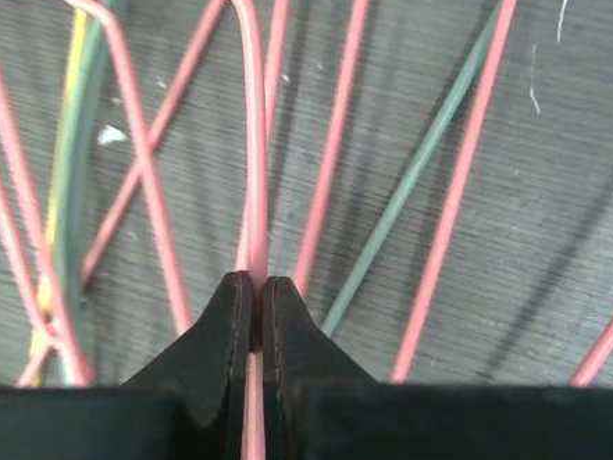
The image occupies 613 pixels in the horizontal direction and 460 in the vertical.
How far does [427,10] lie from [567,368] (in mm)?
120

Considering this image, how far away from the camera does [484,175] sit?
191mm

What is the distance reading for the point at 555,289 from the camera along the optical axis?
0.192 m

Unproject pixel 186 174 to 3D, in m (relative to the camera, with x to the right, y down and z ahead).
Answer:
(-0.042, -0.020, 0.210)

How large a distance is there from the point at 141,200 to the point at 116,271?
0.029 m

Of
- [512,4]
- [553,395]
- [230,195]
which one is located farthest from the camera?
[230,195]

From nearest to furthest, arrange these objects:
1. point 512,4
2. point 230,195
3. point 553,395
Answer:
1. point 553,395
2. point 512,4
3. point 230,195

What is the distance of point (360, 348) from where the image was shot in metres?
0.207

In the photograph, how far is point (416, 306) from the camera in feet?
0.660

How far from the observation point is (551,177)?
18.7 centimetres

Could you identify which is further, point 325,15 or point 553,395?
point 325,15

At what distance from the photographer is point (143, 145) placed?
0.209 meters

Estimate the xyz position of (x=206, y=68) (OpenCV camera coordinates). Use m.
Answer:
(-0.034, -0.055, 0.203)

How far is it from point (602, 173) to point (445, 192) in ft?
0.150

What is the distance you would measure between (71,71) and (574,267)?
181 mm

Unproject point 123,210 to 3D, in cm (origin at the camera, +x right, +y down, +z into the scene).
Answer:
(-6.7, -0.7, 21.5)

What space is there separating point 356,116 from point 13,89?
0.130m

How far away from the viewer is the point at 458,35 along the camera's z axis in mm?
186

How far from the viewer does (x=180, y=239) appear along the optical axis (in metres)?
0.214

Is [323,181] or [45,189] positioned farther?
[45,189]

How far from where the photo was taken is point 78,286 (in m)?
0.222

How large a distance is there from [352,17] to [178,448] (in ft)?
0.567

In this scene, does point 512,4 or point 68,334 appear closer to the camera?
point 512,4
